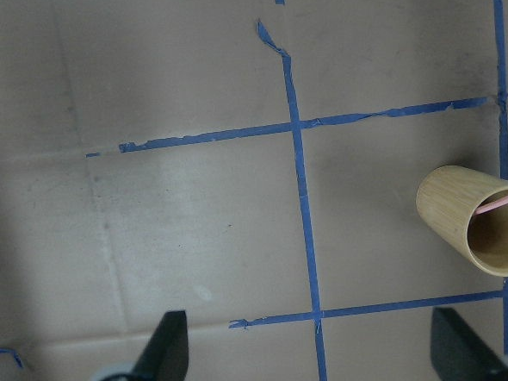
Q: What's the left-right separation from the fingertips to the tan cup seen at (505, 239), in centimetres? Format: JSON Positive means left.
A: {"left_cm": -21.7}
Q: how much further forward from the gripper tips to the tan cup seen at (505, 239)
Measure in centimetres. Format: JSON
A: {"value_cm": 23.7}
